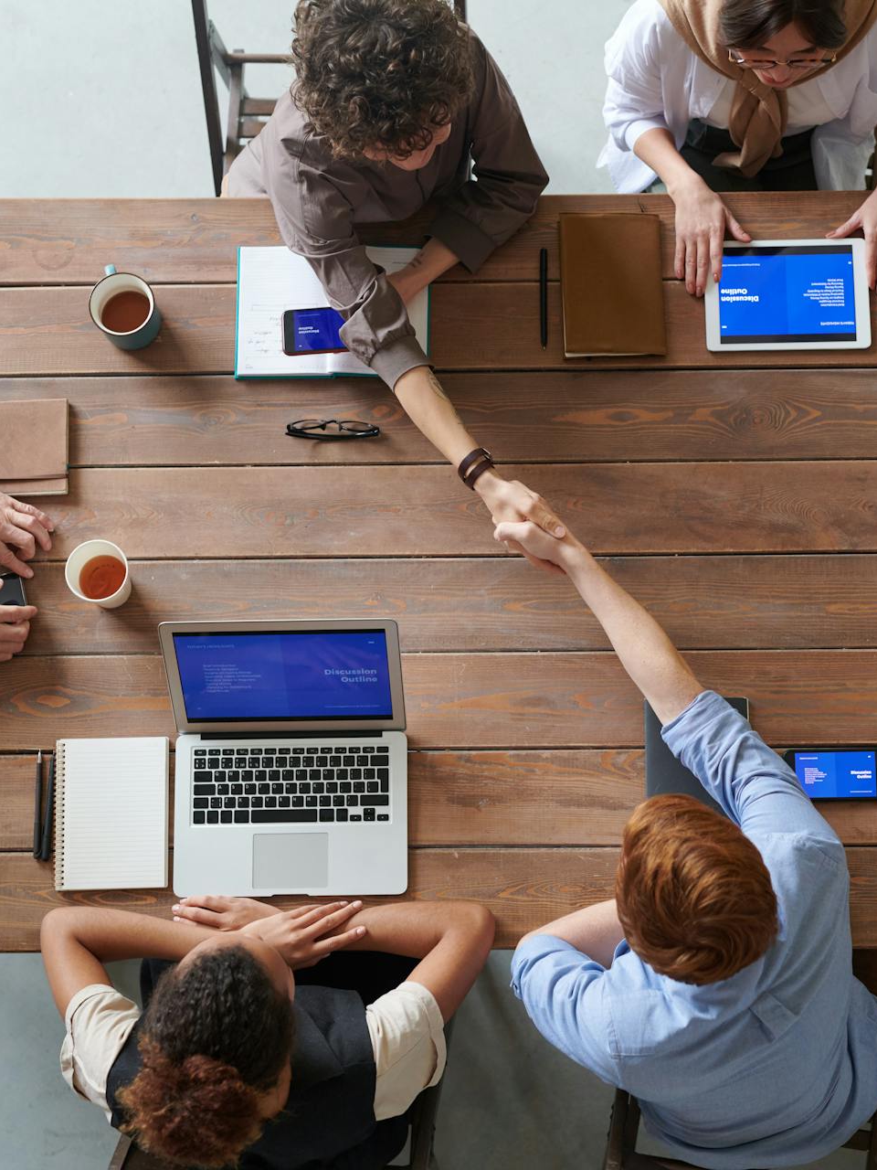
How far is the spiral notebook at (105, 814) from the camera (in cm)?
180.0
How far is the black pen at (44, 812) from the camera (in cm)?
179.9
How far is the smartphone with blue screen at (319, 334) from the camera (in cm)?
195.1
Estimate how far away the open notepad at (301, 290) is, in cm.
197.5
